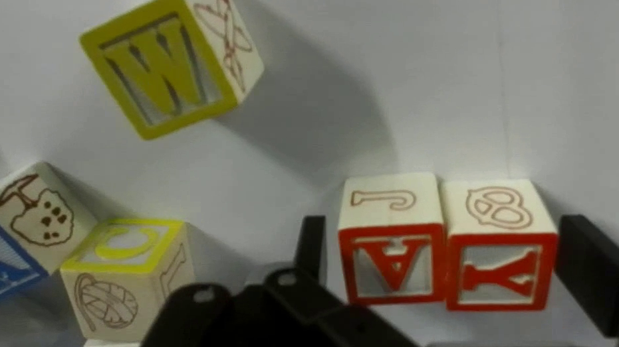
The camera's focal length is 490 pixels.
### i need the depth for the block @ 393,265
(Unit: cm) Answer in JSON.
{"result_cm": 14.2}

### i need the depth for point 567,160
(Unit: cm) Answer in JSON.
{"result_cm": 14.9}

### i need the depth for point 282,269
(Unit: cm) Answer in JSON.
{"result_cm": 12.1}

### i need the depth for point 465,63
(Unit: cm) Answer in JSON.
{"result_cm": 14.0}

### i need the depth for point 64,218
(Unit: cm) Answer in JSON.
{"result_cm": 17.3}

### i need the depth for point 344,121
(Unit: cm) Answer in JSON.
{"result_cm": 15.4}

